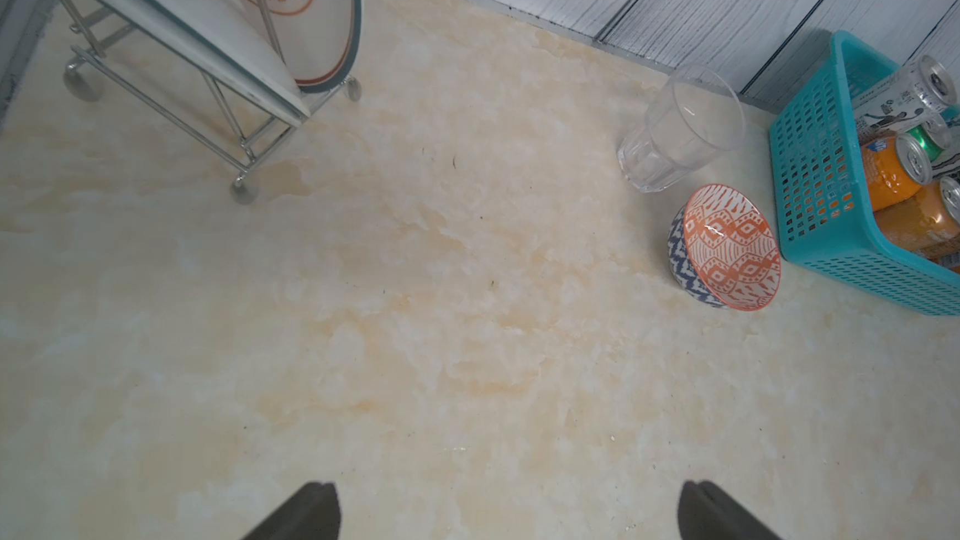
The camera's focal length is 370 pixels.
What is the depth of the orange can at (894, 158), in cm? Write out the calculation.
Actual span ≈ 6.6 cm
Opposite edges: (889, 135), (905, 199)
Span in the image = √((905 − 889)² + (199 − 135)²) = 66 px
Distance from the camera = focal length × actual span / span in the image = 370 × 6.6 / 66 = 37.0 cm
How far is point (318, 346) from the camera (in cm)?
25.3
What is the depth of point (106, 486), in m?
0.201
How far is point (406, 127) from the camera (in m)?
0.318
